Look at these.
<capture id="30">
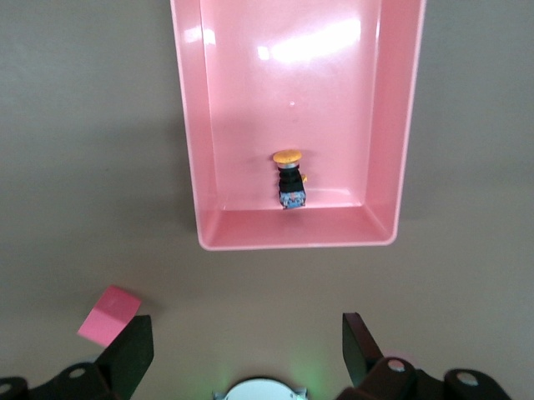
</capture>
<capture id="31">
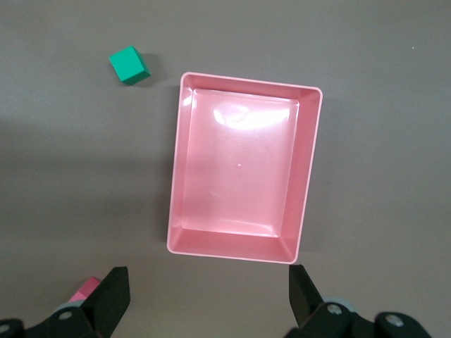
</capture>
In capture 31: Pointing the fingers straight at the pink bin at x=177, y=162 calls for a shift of 7.6 cm left and 3.6 cm up.
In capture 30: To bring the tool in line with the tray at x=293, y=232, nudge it right.
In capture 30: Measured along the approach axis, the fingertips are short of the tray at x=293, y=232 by 26.5 cm.
